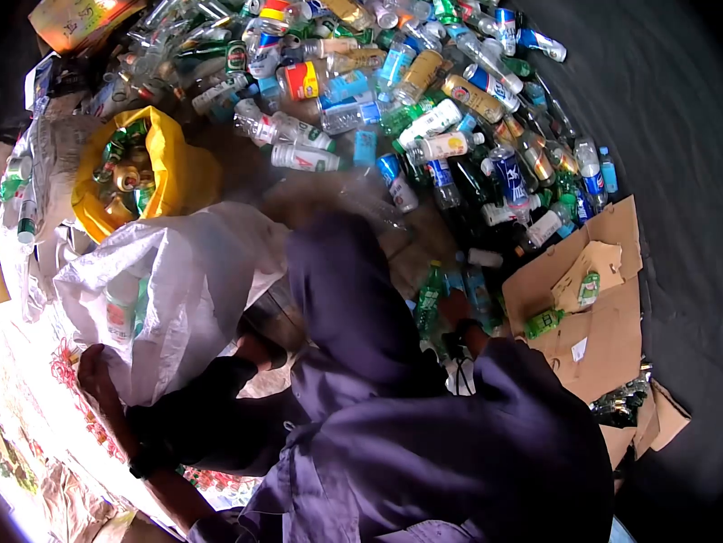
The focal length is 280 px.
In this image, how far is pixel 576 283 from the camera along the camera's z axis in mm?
701

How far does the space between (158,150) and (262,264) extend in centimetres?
37.9

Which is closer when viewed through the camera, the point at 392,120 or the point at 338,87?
the point at 338,87

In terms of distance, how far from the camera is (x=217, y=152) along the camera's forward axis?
671mm

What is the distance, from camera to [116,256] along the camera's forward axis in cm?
26.7

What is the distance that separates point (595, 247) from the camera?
2.129 feet

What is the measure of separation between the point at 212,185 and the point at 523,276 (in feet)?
2.994

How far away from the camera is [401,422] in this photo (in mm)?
279

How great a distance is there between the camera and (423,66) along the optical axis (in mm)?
536

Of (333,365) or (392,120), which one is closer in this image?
(333,365)

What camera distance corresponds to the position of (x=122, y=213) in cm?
50.0

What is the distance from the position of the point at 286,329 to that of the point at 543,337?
83.6 cm

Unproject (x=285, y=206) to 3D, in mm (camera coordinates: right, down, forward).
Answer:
(-205, -176, 721)

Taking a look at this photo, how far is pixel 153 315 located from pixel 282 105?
667 millimetres

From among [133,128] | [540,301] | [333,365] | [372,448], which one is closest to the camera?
[372,448]

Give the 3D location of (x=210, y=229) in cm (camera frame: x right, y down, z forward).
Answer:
(-29.5, -8.3, 48.4)

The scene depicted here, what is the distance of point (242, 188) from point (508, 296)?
808mm

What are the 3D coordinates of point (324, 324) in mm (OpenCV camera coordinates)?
(-48, 68, 354)

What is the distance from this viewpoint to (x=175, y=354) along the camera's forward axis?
0.333 m

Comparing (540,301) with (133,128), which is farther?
(540,301)

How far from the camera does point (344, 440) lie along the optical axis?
0.273 metres

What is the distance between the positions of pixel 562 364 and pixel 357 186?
3.104 feet

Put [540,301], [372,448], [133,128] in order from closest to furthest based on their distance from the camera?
[372,448], [133,128], [540,301]
